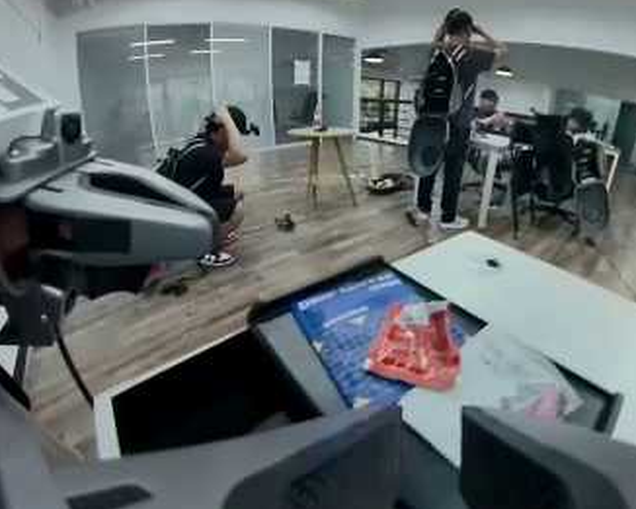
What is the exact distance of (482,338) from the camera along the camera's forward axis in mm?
171

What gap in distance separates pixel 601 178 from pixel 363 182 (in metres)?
2.517

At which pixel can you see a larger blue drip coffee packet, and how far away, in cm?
(336, 324), 21.2 cm

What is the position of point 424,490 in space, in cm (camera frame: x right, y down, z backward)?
(4.1, 11.3, -11.1)

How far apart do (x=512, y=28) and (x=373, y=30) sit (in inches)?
112.07

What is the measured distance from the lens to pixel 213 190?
6.125 feet

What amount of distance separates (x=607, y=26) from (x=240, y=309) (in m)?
5.070

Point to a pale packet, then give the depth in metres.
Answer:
[514,379], 0.140 metres

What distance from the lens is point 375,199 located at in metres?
2.917

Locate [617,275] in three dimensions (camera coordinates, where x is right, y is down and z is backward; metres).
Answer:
(2.062, 0.151, -1.351)

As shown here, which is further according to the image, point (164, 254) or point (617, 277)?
point (617, 277)

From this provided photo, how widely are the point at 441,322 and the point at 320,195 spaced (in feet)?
9.835

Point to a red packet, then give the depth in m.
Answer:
(416,344), 0.180 m

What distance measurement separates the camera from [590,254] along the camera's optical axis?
162.4 centimetres

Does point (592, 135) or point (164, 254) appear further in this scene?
point (592, 135)

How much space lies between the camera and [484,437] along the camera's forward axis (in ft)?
0.222

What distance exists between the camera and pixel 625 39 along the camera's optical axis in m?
1.845

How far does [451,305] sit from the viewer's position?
21.9 centimetres

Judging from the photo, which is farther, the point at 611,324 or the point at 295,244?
the point at 295,244

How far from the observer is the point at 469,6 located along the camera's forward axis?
343.1 cm
